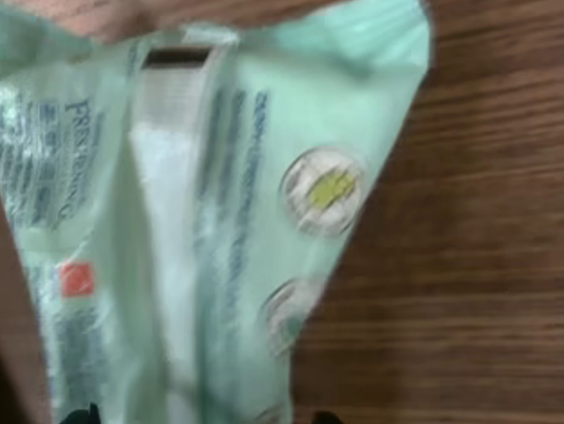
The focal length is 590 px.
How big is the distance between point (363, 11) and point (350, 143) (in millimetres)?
21

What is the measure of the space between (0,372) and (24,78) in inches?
3.99

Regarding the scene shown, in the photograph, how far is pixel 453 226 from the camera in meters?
0.114

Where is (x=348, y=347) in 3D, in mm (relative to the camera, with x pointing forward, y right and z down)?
(126, 14, 29)

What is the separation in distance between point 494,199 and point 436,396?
42 mm

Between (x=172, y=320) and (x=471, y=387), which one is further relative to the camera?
(x=471, y=387)

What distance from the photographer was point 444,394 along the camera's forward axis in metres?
0.123

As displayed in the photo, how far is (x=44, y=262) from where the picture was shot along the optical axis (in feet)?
0.313

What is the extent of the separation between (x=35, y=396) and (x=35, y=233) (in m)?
0.082

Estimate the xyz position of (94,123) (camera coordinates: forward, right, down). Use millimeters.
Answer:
(90, -30, -14)

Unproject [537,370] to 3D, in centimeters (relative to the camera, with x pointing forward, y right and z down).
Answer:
(11.7, 4.8, 3.0)

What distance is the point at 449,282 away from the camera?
0.384 ft

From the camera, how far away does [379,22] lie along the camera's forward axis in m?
0.091

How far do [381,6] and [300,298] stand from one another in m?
0.046

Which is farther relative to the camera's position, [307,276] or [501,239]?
[501,239]

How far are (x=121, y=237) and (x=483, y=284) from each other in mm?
68

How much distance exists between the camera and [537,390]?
0.118 metres

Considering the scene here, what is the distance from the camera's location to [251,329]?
94mm

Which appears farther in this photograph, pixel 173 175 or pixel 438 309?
pixel 438 309

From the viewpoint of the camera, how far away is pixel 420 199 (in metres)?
0.114

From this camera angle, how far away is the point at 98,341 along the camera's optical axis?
97mm
